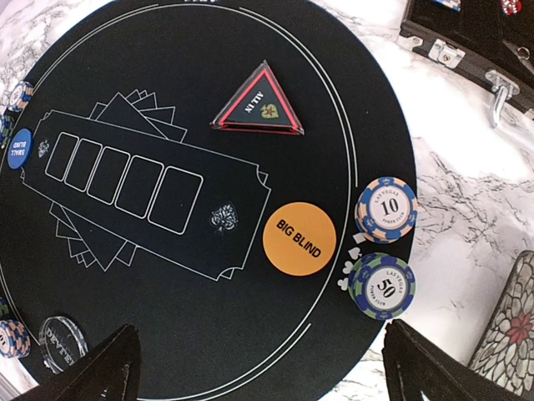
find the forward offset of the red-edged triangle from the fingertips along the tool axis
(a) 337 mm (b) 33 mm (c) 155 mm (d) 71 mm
(c)
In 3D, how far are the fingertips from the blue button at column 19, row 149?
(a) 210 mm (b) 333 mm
(b)
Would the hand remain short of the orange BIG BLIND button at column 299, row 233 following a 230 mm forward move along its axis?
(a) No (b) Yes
(a)
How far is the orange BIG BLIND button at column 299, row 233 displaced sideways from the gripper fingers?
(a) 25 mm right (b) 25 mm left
(a)
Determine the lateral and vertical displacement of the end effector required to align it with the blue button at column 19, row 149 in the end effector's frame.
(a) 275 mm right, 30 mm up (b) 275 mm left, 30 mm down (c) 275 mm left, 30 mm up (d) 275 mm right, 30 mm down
(c)
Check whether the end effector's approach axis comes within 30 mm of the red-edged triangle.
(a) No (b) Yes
(a)
